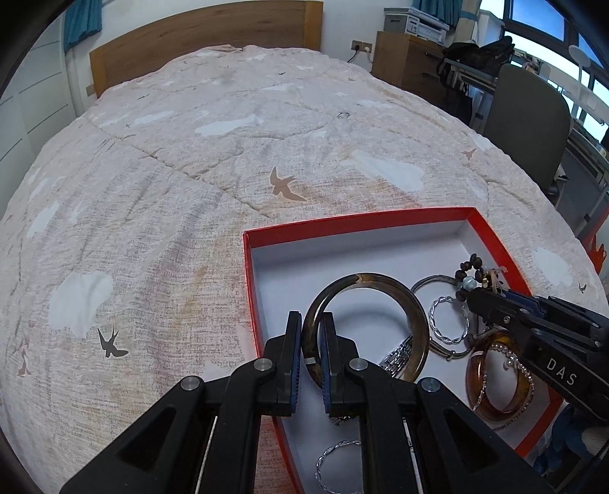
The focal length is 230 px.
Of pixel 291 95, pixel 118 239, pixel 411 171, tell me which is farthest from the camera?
pixel 291 95

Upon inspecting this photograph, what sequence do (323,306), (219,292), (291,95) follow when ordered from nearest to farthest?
(323,306) < (219,292) < (291,95)

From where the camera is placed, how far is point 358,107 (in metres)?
0.428

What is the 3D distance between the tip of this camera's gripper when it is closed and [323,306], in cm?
1.7

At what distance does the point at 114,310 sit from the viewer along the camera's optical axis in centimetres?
12.8

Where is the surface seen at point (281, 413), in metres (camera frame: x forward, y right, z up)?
(0.066, -0.009, -0.051)

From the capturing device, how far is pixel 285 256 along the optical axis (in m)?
0.156

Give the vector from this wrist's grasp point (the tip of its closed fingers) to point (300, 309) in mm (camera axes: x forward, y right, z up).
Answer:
(16, -6, 3)

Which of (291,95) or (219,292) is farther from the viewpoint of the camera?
(291,95)

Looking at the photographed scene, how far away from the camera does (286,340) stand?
9.3 cm

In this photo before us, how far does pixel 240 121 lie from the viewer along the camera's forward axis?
1.117 ft

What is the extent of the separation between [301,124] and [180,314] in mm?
335

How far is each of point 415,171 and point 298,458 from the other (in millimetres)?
307

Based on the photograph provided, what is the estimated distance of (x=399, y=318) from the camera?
0.148 meters

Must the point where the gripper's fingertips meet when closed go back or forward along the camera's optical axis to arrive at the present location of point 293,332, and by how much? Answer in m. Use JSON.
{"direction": "back", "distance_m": 0.031}

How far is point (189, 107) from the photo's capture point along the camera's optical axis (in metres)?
0.414

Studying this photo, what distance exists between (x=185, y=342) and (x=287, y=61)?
1087mm

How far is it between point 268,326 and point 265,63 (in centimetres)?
104.3

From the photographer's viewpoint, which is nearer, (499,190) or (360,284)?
(360,284)

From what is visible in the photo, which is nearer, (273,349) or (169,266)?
(273,349)

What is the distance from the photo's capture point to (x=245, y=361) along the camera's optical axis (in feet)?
0.403

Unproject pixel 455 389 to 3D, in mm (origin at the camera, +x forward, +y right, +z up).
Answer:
(119, 99, -89)

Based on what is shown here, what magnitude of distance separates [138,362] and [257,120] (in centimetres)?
38.2

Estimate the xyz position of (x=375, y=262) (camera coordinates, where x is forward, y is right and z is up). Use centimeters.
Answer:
(17.2, 4.9, -0.2)

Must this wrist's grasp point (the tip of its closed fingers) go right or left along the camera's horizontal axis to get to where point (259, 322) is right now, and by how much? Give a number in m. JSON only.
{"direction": "left", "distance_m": 0.027}

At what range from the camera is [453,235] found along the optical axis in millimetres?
196

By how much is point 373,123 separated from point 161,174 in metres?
0.357
